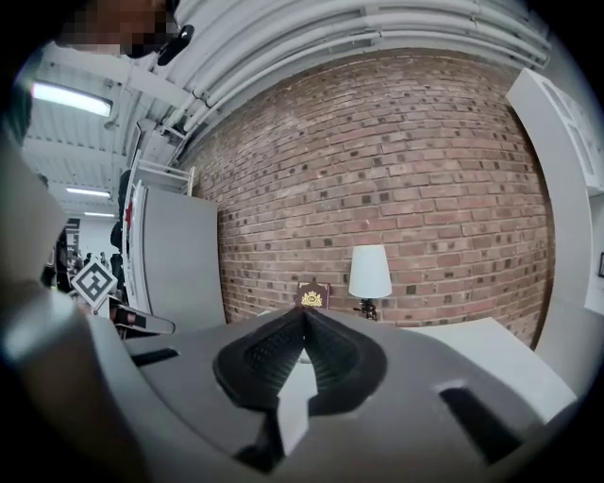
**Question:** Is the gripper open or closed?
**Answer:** It appears closed.

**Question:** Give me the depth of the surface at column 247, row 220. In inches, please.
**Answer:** 35.9 inches

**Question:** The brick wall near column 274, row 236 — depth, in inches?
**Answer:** 31.9 inches

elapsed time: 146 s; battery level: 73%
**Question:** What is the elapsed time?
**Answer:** 146 s

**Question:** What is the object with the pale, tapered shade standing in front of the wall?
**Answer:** A table lamp.

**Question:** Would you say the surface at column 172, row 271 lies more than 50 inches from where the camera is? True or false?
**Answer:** false

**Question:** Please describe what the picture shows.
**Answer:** The picture shows a wide-angle view past a gripper toward a brick wall, with a lamp, a dark red item bearing a gold emblem, and white furniture nearby.

